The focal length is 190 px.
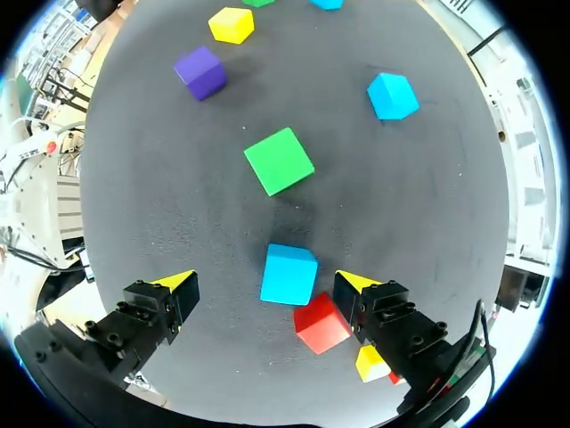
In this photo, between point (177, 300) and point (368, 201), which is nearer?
point (177, 300)

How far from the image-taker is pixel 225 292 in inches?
5.21

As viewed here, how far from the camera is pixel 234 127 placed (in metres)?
0.130

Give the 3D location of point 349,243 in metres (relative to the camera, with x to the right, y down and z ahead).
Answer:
(0.056, 0.027, 0.129)

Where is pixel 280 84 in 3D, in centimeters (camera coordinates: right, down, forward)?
(0.6, -10.0, 12.9)

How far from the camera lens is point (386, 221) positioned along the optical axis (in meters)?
0.128

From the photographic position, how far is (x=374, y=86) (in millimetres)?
113

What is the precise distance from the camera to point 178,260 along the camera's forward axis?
0.436 ft

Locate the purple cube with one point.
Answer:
(199, 71)

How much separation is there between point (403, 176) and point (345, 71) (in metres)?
0.105

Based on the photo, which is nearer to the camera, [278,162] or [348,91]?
[278,162]

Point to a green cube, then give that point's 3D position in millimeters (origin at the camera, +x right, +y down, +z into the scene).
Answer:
[279,161], at (3, -25, 100)

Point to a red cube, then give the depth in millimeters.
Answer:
(321, 323), 100 millimeters

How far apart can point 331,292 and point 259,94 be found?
166 mm

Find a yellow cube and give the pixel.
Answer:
[370, 363]

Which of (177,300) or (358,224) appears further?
(358,224)

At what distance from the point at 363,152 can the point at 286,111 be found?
0.066 m

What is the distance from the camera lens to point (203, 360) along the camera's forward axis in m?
0.135

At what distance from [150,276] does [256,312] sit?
9.8 cm

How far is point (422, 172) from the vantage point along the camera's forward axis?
0.415ft

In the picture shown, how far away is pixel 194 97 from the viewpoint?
13.0cm

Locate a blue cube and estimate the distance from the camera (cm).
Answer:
(290, 274), 9.9 cm
